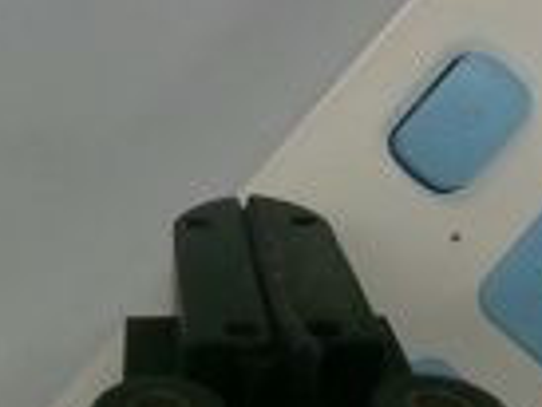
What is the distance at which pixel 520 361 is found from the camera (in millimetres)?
113

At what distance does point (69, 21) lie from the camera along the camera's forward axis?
0.145 meters

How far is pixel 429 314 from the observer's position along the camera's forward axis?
0.113 meters

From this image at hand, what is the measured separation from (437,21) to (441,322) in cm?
3.9

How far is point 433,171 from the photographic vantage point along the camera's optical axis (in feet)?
0.372

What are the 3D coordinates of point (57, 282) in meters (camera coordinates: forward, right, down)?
(0.141, -0.036, 0.013)

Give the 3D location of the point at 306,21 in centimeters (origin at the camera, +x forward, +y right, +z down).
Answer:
(14.7, 0.6, -3.1)

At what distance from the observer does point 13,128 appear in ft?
0.468

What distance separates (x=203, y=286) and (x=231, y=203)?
29mm

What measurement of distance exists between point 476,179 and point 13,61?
7.9 cm

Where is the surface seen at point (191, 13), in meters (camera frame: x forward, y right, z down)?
(0.146, -0.014, -0.032)

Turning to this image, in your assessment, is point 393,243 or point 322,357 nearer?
point 322,357

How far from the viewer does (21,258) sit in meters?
0.141

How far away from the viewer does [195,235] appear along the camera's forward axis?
3.61 inches

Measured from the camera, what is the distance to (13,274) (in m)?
0.141

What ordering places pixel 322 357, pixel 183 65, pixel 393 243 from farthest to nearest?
pixel 183 65 > pixel 393 243 > pixel 322 357

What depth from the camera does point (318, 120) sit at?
0.115 meters

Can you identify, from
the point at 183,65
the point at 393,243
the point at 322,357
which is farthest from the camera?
the point at 183,65

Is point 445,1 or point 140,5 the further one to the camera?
point 140,5

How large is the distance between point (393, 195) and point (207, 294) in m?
0.040

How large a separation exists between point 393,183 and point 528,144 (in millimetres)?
18

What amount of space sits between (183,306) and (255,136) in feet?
0.224
